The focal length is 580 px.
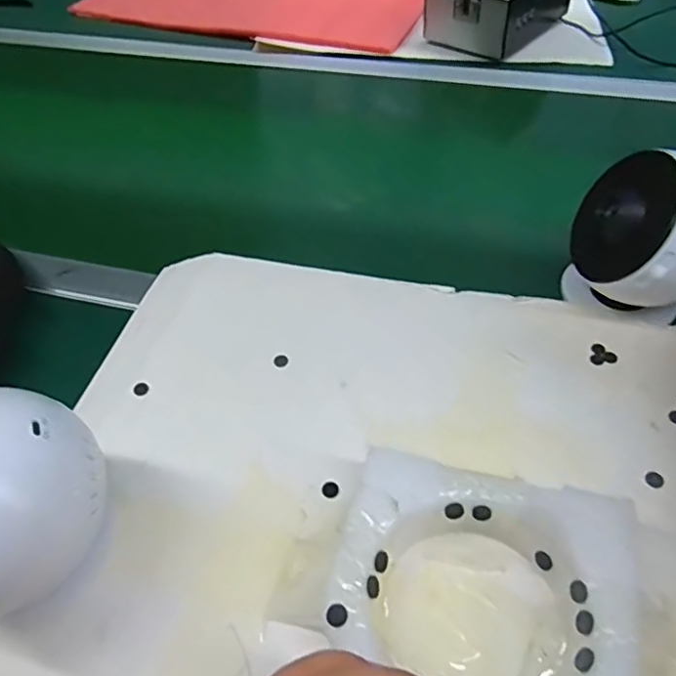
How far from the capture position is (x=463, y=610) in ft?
1.06

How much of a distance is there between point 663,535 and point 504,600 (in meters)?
0.10

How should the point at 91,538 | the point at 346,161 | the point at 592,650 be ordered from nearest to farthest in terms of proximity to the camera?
1. the point at 592,650
2. the point at 91,538
3. the point at 346,161

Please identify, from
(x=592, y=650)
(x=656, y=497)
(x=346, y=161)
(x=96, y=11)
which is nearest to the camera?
(x=592, y=650)

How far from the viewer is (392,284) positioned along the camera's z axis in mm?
471

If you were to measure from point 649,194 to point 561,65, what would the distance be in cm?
43.4

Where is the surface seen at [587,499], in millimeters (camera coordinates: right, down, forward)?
(134, 86, 317)

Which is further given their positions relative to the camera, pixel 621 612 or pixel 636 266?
pixel 636 266

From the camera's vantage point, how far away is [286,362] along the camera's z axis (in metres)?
0.43

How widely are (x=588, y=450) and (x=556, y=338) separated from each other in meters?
0.09

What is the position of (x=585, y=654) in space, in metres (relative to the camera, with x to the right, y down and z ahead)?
(0.114, 0.145, 0.277)

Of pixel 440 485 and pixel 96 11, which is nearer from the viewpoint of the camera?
pixel 440 485

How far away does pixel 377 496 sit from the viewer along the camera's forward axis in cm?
32.2

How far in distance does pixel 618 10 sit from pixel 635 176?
0.64 metres

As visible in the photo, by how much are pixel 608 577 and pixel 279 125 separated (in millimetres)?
1214

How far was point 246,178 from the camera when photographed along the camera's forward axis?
4.595 feet

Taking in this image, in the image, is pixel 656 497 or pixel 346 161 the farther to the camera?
pixel 346 161

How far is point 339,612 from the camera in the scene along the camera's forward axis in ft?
0.95

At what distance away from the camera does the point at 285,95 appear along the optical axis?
4.130 ft

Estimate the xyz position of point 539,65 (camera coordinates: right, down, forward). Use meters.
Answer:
(0.259, -0.350, 0.723)

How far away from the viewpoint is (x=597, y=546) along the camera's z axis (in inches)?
11.96

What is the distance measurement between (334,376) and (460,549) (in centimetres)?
14.2

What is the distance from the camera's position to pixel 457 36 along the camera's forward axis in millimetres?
751
